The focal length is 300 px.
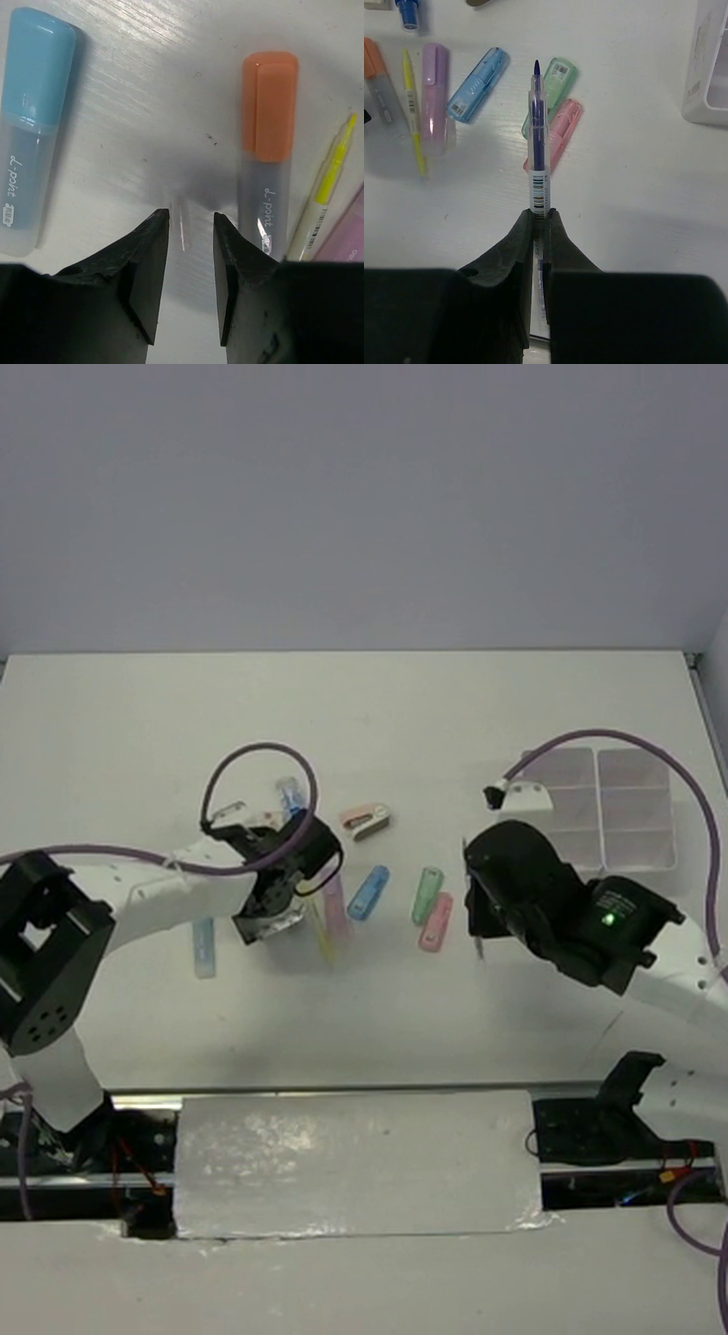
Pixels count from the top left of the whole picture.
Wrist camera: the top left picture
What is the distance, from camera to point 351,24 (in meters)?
0.122

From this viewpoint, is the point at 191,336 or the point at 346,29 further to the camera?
the point at 191,336

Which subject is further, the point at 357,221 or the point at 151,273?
the point at 357,221

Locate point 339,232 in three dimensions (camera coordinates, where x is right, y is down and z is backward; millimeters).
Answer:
(83, 27, -151)

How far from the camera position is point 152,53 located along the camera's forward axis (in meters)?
0.130

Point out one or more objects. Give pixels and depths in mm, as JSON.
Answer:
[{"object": "orange marker", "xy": [268, 144], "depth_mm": 128}, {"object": "light blue marker", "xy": [30, 129], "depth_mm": 130}, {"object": "thin yellow pen", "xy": [327, 190], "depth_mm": 145}]

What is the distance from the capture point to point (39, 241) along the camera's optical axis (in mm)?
169

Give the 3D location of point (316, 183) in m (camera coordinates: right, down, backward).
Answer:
(0.069, 0.001, -0.148)

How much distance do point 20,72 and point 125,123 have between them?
46mm

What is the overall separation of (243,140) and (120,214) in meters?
0.075

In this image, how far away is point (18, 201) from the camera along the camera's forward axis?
145 millimetres

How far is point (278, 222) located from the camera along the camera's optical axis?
14.7 centimetres

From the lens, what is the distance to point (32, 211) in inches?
5.90

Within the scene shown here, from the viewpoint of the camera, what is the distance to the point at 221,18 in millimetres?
124

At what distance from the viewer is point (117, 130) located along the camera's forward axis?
0.471ft

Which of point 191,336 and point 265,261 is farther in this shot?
point 191,336

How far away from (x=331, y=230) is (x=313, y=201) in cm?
2.3

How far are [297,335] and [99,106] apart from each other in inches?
5.16
